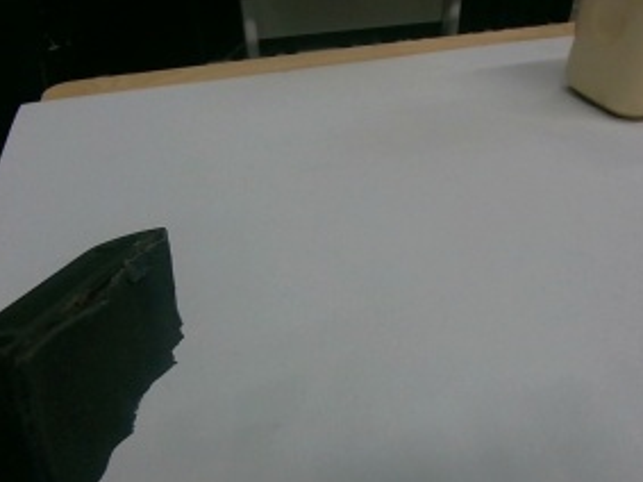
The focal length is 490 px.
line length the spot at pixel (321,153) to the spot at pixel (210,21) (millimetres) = 1491
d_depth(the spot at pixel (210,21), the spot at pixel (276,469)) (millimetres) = 1449
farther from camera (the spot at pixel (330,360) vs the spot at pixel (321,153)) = spot at pixel (321,153)
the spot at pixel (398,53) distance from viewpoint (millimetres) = 505
